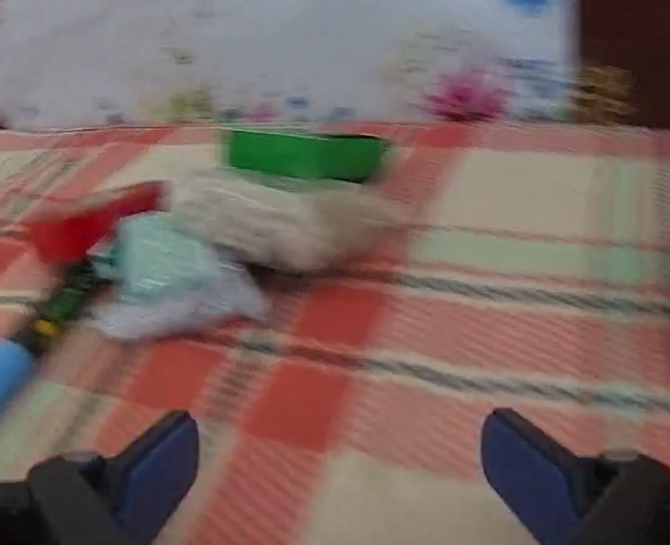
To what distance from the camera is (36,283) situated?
0.960 feet

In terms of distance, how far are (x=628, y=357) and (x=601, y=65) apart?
0.22 metres

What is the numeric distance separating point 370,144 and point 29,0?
1.073ft

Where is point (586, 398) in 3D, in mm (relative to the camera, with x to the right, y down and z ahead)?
(79, 40, 198)

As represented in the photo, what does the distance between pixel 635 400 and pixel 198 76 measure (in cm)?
36.3

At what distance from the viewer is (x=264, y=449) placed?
0.647ft

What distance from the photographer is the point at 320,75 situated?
41.9cm

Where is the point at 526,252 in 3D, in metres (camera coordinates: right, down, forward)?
(0.079, -0.008, 0.266)

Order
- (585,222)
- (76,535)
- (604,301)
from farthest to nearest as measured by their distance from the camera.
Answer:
1. (585,222)
2. (604,301)
3. (76,535)

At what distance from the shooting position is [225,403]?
0.21 meters

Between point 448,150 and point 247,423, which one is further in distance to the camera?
point 448,150

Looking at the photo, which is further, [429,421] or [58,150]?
[58,150]

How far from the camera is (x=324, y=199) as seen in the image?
9.68 inches

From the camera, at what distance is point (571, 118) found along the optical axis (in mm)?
380

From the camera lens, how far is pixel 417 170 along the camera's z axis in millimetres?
333

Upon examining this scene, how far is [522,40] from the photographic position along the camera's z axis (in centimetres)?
36.6

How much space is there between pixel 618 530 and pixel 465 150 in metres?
0.29

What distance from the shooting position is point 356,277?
0.872 ft

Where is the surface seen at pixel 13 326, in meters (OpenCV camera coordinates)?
(-0.140, 0.023, 0.265)

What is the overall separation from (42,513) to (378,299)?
18.8 cm

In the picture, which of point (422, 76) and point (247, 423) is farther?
point (422, 76)

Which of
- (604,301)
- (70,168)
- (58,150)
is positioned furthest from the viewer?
(58,150)

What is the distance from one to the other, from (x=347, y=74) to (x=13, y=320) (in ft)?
0.83
